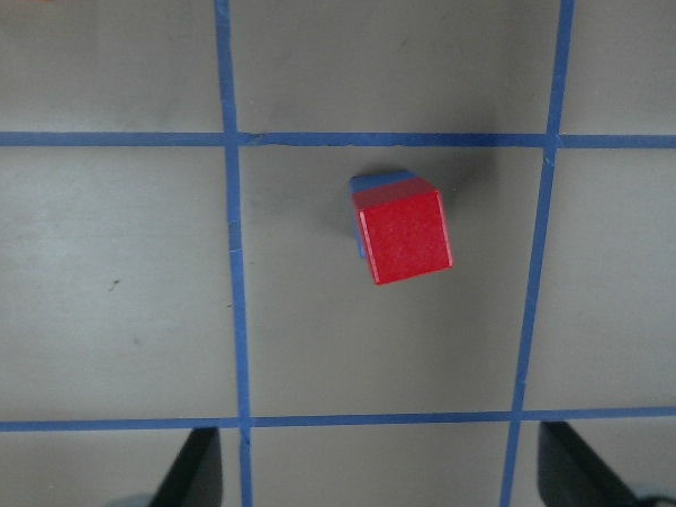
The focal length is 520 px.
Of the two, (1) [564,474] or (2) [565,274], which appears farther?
(2) [565,274]

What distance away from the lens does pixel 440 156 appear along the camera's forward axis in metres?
0.390

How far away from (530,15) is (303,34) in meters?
0.159

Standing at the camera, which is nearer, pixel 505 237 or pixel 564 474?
pixel 564 474

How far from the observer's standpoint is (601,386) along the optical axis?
0.460m

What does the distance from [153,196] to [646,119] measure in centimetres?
37.2

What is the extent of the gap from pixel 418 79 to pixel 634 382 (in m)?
0.326

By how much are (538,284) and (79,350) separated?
37.5 centimetres

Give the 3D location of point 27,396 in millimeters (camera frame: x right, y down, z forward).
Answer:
(-257, 118, 433)

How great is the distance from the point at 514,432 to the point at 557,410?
42mm

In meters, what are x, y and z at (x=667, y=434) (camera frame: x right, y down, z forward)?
(0.303, 0.166, 0.480)

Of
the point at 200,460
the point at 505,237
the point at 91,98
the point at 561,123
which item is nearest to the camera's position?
the point at 200,460

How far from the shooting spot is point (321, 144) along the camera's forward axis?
15.06 inches

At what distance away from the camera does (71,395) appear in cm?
43.5

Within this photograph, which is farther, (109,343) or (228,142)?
(109,343)

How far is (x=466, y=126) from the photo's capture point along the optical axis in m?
0.384

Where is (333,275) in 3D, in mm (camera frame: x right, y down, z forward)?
(-4, 18, 415)

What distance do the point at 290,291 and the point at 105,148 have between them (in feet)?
0.566

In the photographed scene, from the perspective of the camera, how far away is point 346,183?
0.392 meters

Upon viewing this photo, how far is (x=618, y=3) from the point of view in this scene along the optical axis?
36.3 cm

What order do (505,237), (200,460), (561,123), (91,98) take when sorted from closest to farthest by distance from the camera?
(200,460) → (91,98) → (561,123) → (505,237)

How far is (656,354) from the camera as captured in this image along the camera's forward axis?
1.486ft

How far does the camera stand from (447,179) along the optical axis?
39.6 centimetres
